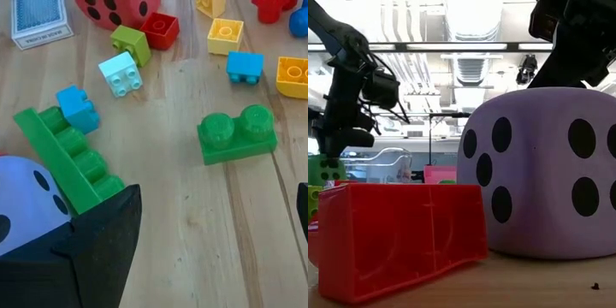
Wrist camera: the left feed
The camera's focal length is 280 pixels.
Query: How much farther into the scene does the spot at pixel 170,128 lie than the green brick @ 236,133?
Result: 4.7 cm
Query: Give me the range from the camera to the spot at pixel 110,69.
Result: 27.3 cm
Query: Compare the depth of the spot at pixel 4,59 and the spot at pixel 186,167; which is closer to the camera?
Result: the spot at pixel 186,167
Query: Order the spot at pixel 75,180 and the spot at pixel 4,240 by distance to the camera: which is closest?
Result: the spot at pixel 4,240
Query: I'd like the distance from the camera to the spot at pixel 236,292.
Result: 18.9 cm
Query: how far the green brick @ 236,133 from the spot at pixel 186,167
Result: 5.4 cm
